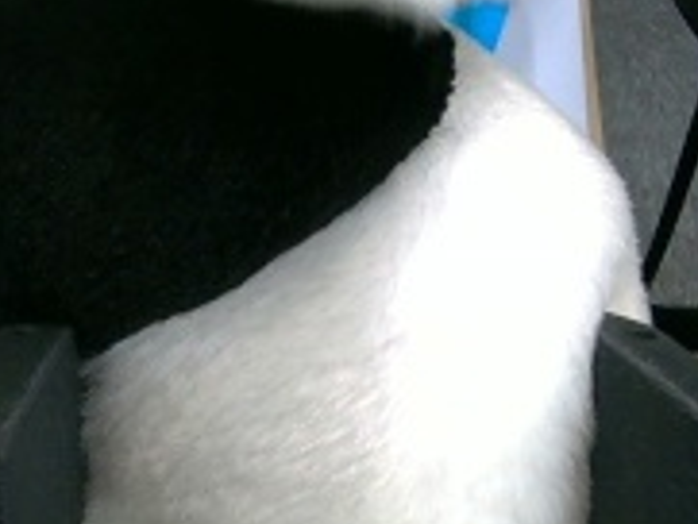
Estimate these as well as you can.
Input: What distance is the surface at (163, 209) from the camera at, in cm? Round it.
Output: 10
Input: From the camera's point of view, is the surface at (63, 371) or the surface at (314, 236) farther away?
Output: surface at (314, 236)
Input: How far does the camera sit from the surface at (86, 460), in cm? Round it.
Output: 9
Input: nearer the camera? the surface at (696, 279) or the surface at (441, 248)
Output: surface at (441, 248)
Input: Estimate the real-world distance between the surface at (595, 225) and the surface at (63, 371). (in cm) Round it.
Output: 6
Input: How far from the camera would you say the surface at (595, 225) is, in cm? Round it.
Output: 10
